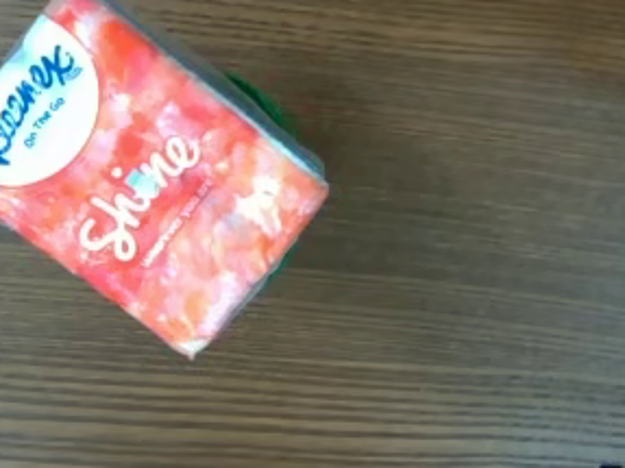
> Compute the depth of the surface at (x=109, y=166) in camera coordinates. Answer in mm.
151 millimetres
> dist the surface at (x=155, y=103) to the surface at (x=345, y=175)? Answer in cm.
12.7 centimetres
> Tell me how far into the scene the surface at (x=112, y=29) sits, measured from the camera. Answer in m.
0.148 metres
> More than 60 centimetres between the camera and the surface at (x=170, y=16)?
No
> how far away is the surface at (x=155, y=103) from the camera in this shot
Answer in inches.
5.9 inches
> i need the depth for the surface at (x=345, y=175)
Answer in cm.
26.9 centimetres
